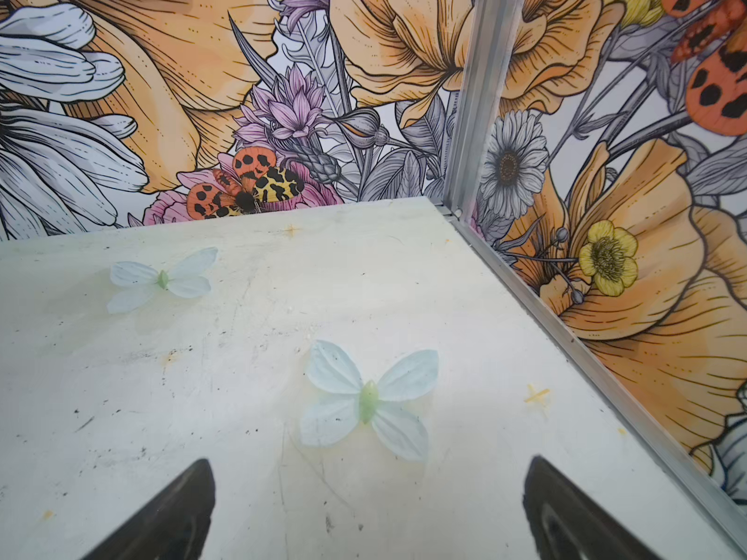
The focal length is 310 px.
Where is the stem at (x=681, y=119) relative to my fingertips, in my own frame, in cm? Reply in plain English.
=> The stem at (x=681, y=119) is 22.7 cm right, 9.3 cm up and 19.1 cm forward.
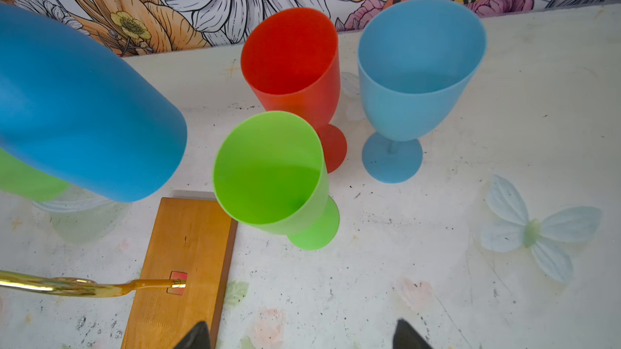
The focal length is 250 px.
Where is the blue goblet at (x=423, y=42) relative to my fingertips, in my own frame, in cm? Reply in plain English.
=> The blue goblet at (x=423, y=42) is 10.7 cm right, 9.9 cm up and 18.1 cm forward.
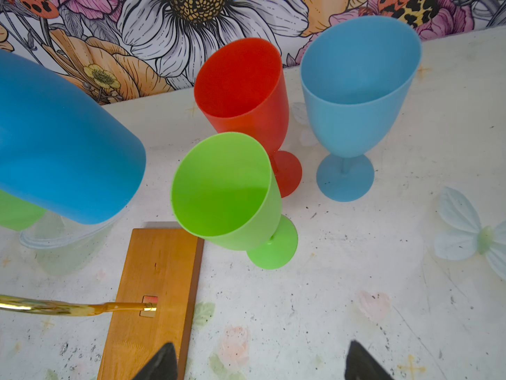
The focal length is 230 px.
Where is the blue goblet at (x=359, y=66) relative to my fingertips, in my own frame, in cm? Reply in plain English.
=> The blue goblet at (x=359, y=66) is 9.4 cm right, 11.0 cm up and 19.0 cm forward.
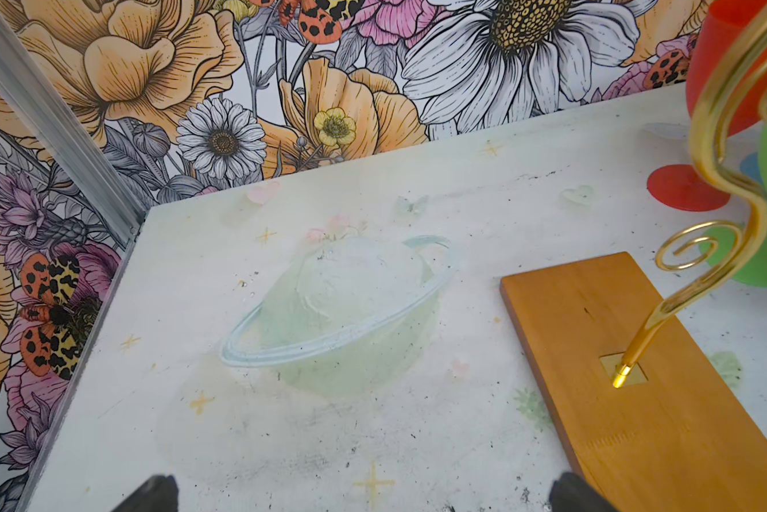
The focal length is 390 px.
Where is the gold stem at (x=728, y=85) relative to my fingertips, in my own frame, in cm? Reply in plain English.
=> The gold stem at (x=728, y=85) is 13.9 cm right, 8.3 cm up and 9.7 cm forward.
